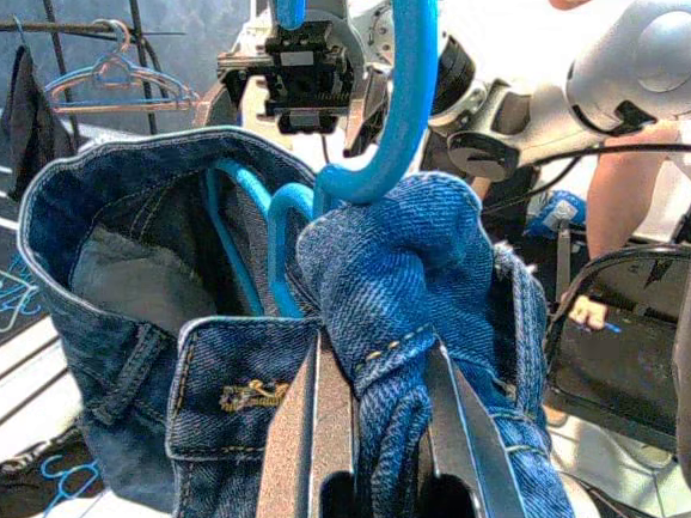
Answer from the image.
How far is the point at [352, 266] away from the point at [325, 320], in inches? It's about 0.4 in.
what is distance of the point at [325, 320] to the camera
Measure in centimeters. Maybe 8.9 cm.
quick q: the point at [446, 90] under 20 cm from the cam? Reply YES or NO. NO
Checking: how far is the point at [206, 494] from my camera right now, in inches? I'd say 4.4 in.
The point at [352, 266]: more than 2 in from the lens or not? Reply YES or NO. YES
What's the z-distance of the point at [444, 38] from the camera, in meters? 0.321 m or so.
